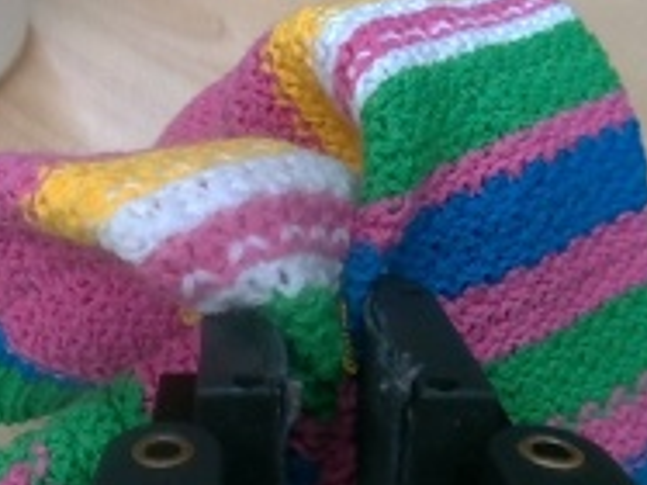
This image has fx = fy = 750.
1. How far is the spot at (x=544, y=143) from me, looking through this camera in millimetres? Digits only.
114
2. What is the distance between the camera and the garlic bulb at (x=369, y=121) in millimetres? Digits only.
garlic bulb not found
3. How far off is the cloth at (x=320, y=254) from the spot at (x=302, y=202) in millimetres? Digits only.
7
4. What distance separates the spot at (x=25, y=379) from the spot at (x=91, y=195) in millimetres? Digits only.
58
